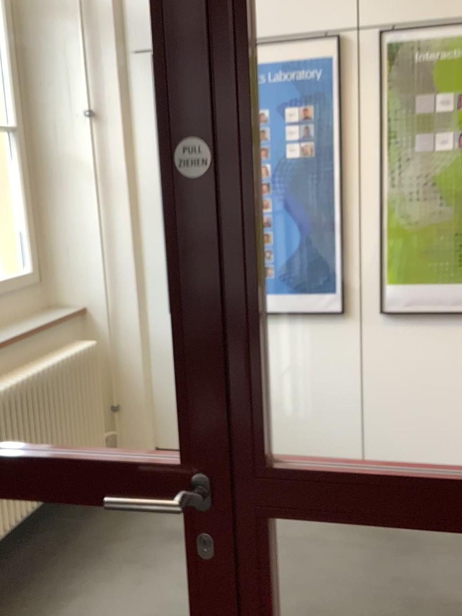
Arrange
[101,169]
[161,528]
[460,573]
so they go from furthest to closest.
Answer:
[101,169]
[161,528]
[460,573]

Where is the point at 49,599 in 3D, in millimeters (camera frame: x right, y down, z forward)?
(-694, 1115, 3012)

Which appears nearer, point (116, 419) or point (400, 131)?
point (400, 131)

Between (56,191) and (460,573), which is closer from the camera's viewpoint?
(460,573)

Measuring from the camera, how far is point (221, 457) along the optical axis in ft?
4.43

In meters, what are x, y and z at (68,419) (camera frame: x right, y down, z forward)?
(-0.78, 0.54, 3.83)

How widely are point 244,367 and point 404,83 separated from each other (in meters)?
2.74

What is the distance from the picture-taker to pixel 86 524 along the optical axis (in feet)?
12.0

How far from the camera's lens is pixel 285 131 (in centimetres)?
390

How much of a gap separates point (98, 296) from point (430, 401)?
181cm

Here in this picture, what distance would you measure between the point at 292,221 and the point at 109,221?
97cm

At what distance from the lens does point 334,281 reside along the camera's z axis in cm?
397

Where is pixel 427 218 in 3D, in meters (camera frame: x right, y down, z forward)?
(0.91, -0.42, 3.77)

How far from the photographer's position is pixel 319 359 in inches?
160

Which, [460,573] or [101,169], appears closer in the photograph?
[460,573]

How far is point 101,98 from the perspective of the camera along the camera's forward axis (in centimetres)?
409

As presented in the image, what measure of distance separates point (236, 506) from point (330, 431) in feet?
9.29

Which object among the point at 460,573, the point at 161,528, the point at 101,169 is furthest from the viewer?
the point at 101,169

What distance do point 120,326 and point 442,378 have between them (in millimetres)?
1686

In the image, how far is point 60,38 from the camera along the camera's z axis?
4094mm

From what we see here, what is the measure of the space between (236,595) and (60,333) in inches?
114

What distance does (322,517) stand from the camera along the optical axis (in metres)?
1.33

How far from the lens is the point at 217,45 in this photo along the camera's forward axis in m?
1.22
